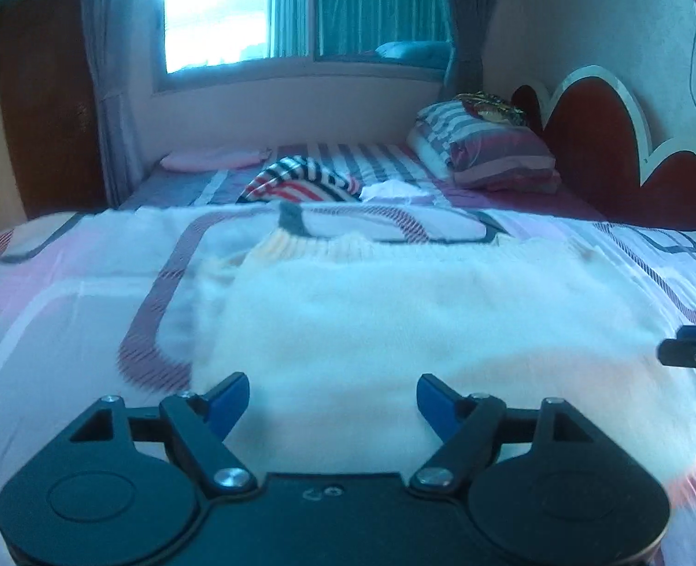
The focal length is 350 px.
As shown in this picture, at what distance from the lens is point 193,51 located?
4.896 ft

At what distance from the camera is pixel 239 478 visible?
0.058 metres

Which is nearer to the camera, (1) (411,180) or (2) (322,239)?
(2) (322,239)

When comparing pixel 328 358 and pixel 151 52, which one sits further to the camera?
pixel 151 52

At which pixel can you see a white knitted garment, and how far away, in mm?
[389, 307], 240 mm

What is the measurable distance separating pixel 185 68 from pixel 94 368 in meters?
1.889

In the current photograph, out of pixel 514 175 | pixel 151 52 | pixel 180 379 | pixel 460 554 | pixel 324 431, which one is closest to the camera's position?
pixel 460 554

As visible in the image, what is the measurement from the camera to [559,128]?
127.6 cm

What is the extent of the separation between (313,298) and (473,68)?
1.860m

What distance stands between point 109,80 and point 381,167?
1455mm

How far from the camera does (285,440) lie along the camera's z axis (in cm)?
15.1

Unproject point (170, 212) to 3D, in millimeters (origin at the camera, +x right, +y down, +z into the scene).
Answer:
(-219, -91, 382)

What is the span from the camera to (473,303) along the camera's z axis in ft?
0.816

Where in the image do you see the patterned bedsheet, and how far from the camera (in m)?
[66,316], 0.218 m

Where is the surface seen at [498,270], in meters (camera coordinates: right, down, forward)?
(0.135, -0.012, 0.289)

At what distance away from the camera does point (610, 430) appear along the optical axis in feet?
0.498

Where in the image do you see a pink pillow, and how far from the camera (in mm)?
[213, 159], 1409 mm

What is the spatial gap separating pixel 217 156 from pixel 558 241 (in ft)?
4.855

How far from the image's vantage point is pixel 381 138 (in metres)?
1.746

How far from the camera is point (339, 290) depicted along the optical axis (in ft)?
0.841
